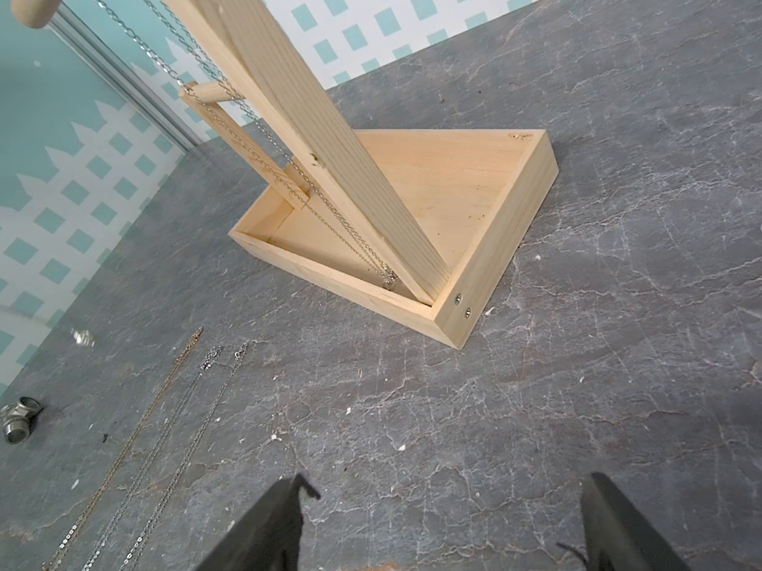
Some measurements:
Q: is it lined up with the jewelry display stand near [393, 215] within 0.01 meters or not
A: No.
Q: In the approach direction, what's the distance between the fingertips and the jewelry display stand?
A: About 0.153 meters, forward only.
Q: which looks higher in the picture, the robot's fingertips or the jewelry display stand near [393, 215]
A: The jewelry display stand near [393, 215] is higher in the picture.
